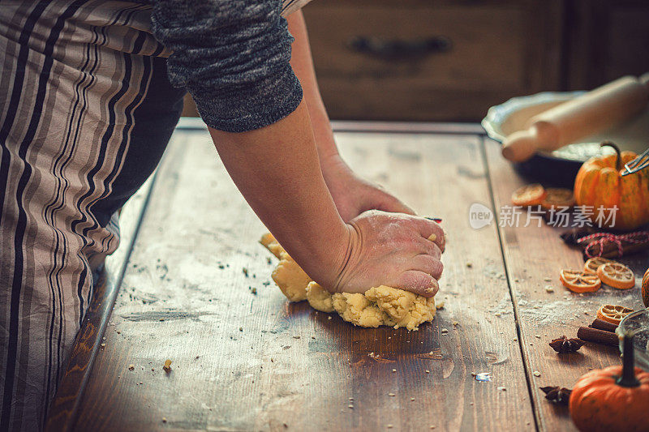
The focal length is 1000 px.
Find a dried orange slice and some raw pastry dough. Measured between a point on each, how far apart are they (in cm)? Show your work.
Dried orange slice: pixel (580, 281), depth ≈ 124.1 cm
Raw pastry dough: pixel (347, 302), depth ≈ 115.9 cm
Gap across the image ≈ 29.3 cm
Depth gap = 124.1 − 115.9 = 8.2 cm
Total distance = √(gap across the image² + depth gap²) = √(29.3² + 8.2²) = 30.4 cm
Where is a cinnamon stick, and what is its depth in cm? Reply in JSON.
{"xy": [597, 336], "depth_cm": 112.2}
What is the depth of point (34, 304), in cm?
109.4
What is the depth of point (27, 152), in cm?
107.7
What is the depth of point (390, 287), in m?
1.161
